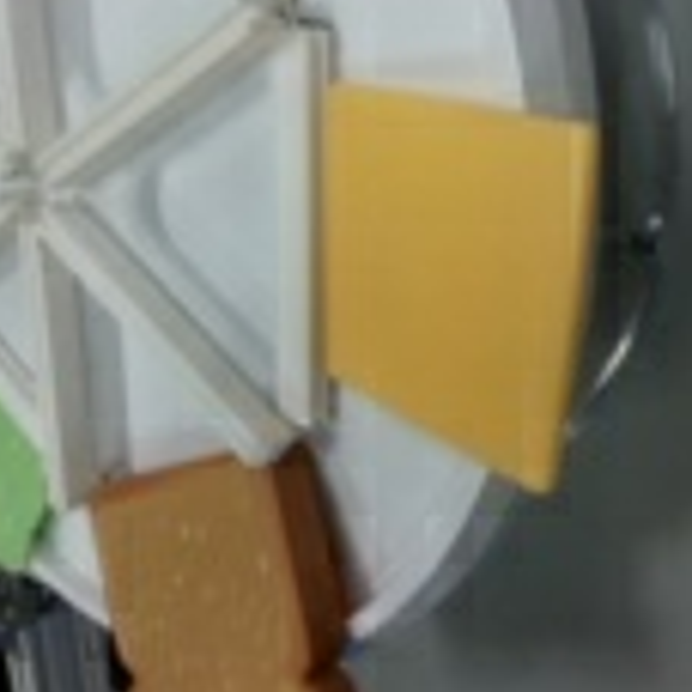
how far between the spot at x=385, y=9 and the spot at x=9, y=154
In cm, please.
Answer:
They're about 11.0 cm apart.
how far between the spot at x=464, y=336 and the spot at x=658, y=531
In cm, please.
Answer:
They're about 12.8 cm apart.
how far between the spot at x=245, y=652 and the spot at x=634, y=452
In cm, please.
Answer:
They're about 12.2 cm apart.
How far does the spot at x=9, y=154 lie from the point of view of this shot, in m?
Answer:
I'd estimate 0.235 m.
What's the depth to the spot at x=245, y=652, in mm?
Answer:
Its depth is about 223 mm.
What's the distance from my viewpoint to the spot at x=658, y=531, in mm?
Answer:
Roughly 261 mm.
